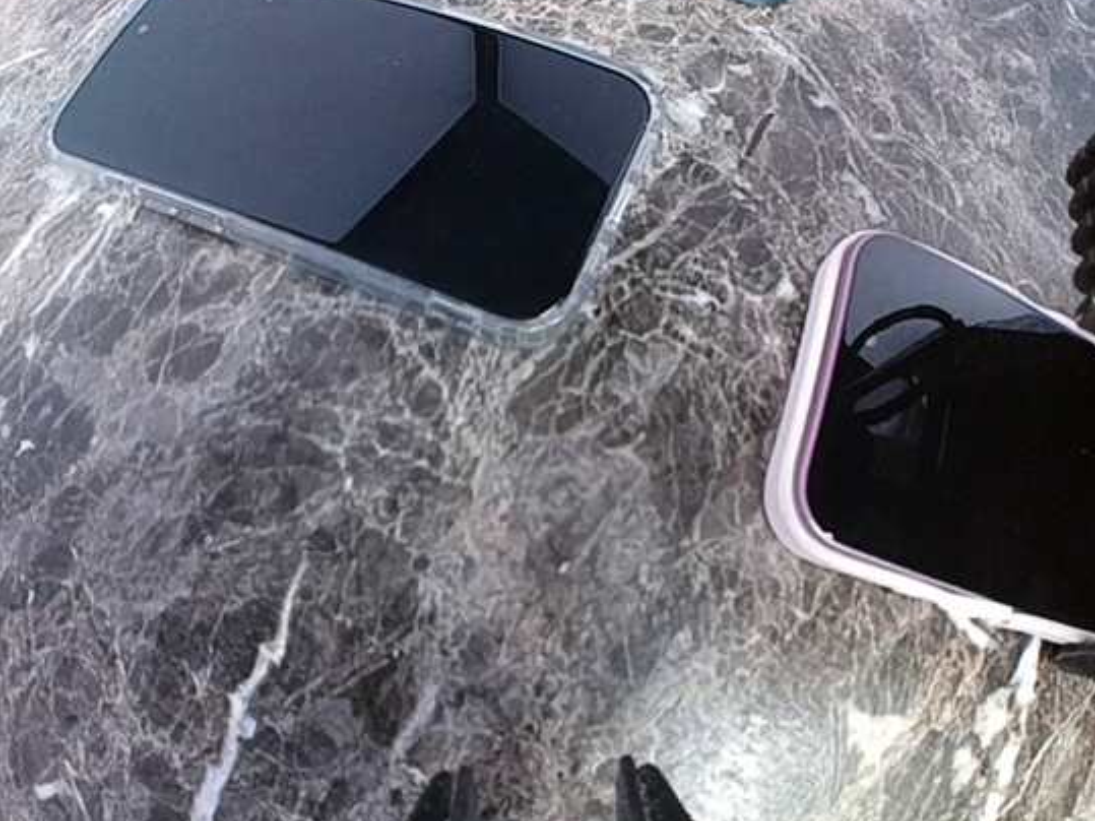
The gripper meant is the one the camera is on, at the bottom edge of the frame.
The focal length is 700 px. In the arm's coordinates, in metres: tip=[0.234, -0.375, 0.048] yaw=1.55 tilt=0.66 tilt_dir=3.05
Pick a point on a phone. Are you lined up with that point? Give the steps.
Phone: at (433, 159)
Spot straight below the gripper: (537, 748)
Offset right in the image: about -0.022 m
Offset up in the image: about 0.122 m
Image right, in the arm's axes = (cos(yaw), sin(yaw)) = (cos(1.55), sin(1.55)) = (0.021, 1.000)
Image up, in the arm's axes = (-sin(yaw), cos(yaw)) = (-1.000, 0.021)
Move = offset right * image right + offset up * image up = -0.022 * (0.021, 1.000) + 0.122 * (-1.000, 0.021) = (-0.122, -0.019) m
Target = tip + move = (0.234, -0.375) + (-0.122, -0.019) = (0.112, -0.394) m
Distance to move = sqrt((-0.122)^2 + (-0.019)^2) = 0.123 m
Lined up (within 0.02 m)? 0.123 >= 0.02, so no
